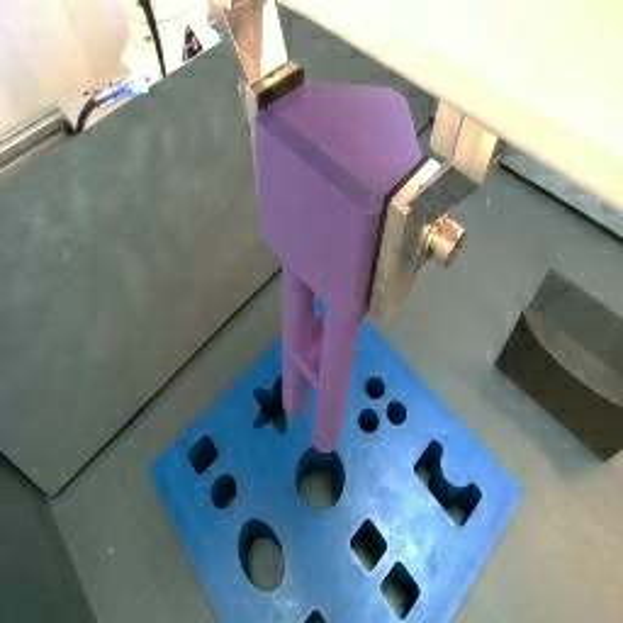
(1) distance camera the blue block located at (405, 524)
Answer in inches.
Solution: roughly 11.9 in
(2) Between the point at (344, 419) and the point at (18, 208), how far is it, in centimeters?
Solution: roughly 31.9 cm
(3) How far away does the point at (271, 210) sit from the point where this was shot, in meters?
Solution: roughly 0.152 m
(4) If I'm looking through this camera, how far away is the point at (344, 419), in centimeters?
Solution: roughly 34.5 cm
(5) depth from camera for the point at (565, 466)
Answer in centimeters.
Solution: roughly 36.5 cm
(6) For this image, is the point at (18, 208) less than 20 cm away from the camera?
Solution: nope
